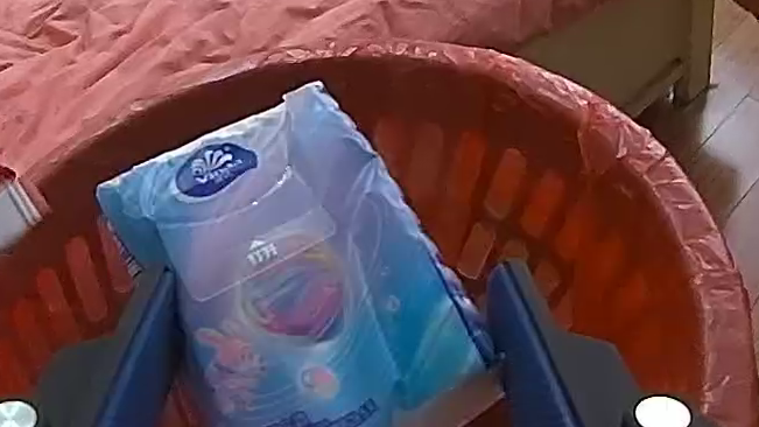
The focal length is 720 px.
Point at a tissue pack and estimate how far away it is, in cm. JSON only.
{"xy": [339, 349], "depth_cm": 10.6}
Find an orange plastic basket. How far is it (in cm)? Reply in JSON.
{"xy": [507, 160], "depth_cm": 26.7}
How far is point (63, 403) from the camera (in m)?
0.081
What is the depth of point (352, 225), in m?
0.119
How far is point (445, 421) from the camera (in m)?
0.107
